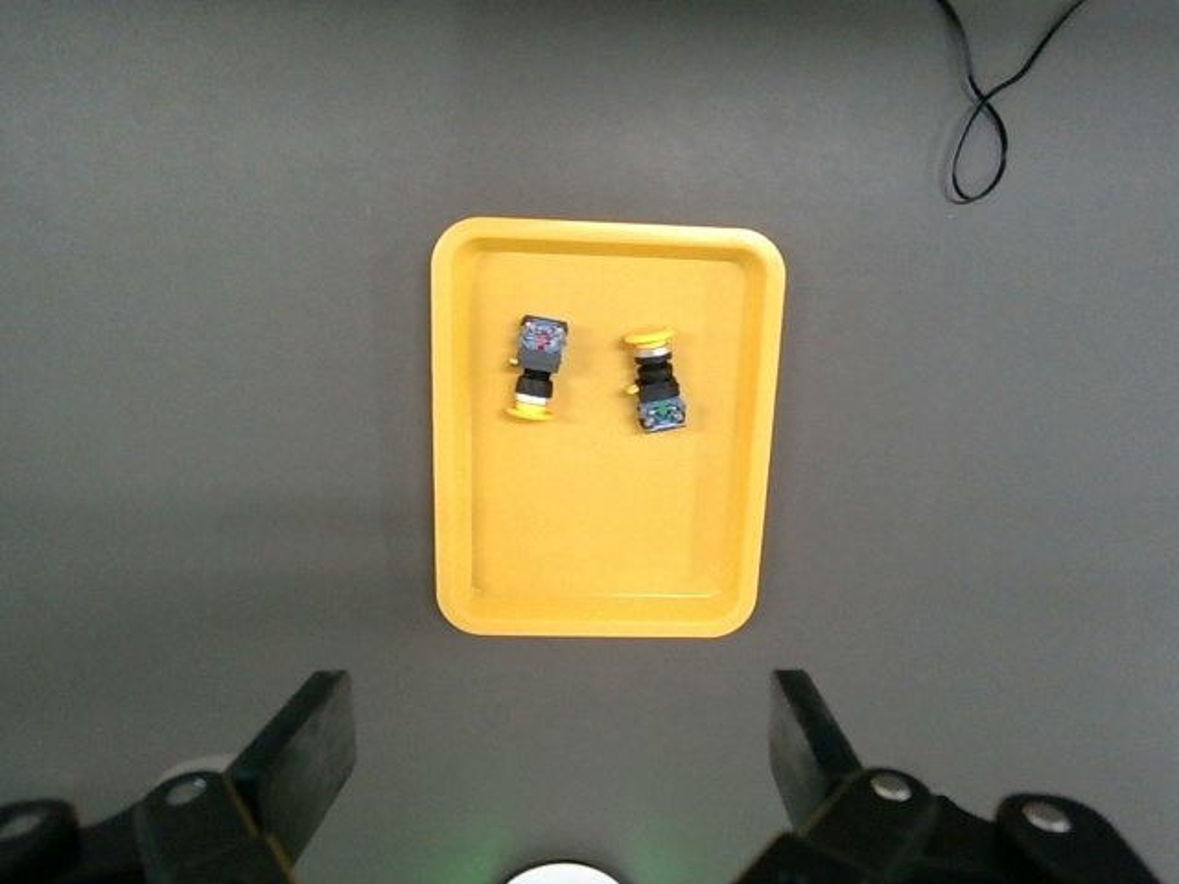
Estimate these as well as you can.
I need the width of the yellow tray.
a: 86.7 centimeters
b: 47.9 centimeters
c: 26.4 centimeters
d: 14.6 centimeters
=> c
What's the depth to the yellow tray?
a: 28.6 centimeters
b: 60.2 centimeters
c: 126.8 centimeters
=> b
